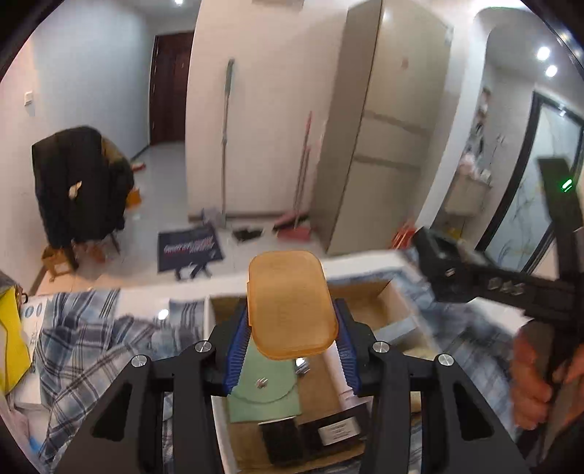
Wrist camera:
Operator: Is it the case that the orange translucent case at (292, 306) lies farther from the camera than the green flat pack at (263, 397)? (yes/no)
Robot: No.
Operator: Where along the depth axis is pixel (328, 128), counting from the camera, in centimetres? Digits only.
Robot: 135.5
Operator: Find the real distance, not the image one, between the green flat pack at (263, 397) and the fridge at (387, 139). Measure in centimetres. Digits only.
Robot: 124.9
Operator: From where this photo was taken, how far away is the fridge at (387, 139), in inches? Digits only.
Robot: 40.8
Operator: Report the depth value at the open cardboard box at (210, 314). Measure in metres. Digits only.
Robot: 0.209
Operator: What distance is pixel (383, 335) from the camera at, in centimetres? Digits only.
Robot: 20.8
